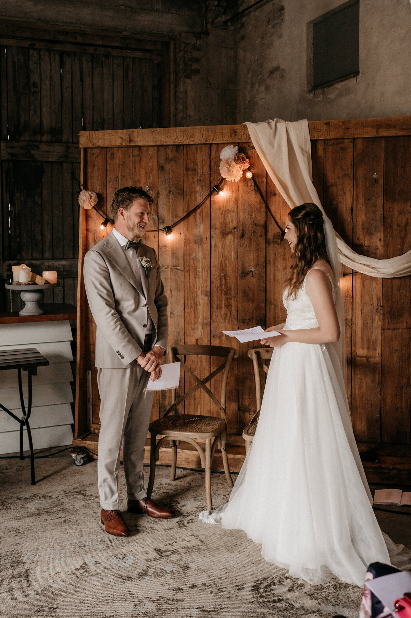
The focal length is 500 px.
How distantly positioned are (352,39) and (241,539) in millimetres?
4238

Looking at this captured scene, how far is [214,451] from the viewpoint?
3641 millimetres

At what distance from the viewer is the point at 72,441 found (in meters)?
4.07

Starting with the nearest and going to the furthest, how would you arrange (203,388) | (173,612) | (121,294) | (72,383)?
(173,612)
(121,294)
(203,388)
(72,383)

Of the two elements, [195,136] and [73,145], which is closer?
[195,136]

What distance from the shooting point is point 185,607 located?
2.15m

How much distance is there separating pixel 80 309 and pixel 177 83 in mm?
3428

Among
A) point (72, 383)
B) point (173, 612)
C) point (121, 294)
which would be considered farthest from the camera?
point (72, 383)

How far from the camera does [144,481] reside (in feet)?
11.5

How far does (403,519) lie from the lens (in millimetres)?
2994

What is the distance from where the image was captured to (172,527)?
2.86 meters

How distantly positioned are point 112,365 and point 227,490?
127 cm

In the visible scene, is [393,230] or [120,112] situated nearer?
[393,230]

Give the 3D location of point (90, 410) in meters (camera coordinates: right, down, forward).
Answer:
(-0.94, 0.83, 4.11)

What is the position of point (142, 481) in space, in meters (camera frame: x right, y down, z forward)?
(-0.38, 1.05, 3.05)

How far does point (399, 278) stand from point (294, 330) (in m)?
1.39

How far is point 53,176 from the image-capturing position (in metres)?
6.30

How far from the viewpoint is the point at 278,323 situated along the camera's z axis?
151 inches

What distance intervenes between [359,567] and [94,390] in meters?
2.43

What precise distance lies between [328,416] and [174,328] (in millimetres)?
1710

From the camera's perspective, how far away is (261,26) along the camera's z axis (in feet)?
18.2

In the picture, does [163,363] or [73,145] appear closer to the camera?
[163,363]

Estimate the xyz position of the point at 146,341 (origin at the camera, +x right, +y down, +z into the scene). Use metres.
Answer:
(-0.35, 0.19, 2.95)
